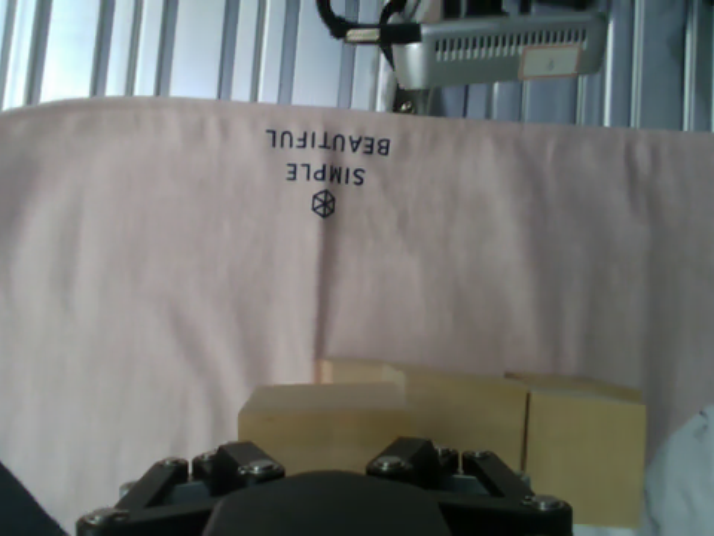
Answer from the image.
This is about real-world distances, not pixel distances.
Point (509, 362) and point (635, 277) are 11 cm apart.
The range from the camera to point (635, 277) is 46 cm.
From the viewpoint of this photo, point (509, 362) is 45 cm away.
